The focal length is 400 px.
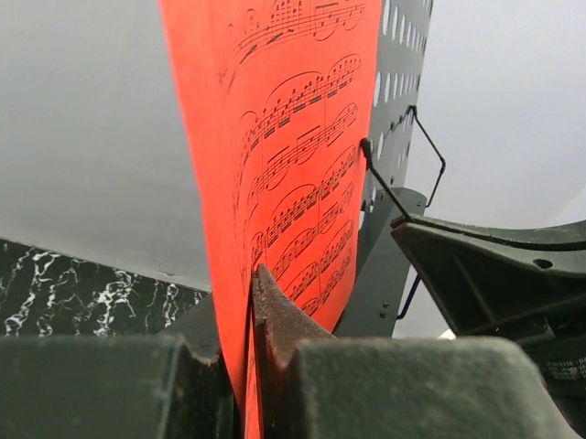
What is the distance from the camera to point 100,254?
827 millimetres

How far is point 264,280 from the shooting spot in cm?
12.0

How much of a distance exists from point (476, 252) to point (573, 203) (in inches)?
35.10

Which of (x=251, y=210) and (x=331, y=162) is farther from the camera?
(x=331, y=162)

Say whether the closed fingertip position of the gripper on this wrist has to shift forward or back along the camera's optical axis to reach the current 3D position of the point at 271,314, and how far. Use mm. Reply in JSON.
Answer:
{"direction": "back", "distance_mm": 56}

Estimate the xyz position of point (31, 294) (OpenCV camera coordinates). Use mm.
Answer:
(-481, 139, 680)

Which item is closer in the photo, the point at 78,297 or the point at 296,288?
the point at 296,288

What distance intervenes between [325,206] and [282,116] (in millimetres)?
67

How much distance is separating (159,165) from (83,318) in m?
0.321

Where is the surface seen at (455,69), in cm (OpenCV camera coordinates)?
(29.9, -28.0, 76.4)

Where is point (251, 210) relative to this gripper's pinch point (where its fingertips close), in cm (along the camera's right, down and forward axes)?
(0.3, -2.2, -2.2)

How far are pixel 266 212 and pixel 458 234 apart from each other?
0.487 feet

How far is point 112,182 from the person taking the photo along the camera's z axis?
755mm

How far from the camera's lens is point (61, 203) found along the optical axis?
757 mm

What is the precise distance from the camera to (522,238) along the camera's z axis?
248mm

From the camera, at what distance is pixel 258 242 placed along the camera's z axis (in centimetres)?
14.2

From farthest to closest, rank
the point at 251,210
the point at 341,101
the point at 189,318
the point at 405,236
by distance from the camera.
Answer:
the point at 405,236 → the point at 341,101 → the point at 251,210 → the point at 189,318

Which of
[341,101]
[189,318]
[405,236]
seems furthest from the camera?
[405,236]

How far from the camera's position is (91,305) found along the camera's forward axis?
727 mm

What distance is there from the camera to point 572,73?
0.793 metres

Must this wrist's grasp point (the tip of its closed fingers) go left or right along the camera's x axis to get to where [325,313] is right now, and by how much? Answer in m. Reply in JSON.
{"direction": "right", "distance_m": 0.035}

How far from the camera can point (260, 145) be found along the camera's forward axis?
12.8 centimetres

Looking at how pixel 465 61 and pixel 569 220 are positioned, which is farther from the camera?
pixel 569 220

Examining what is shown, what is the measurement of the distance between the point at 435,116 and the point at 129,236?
67.6cm

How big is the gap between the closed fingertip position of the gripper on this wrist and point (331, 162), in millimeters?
74

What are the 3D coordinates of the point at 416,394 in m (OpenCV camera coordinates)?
(0.010, 0.014, 0.032)

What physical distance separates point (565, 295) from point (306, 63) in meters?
0.194
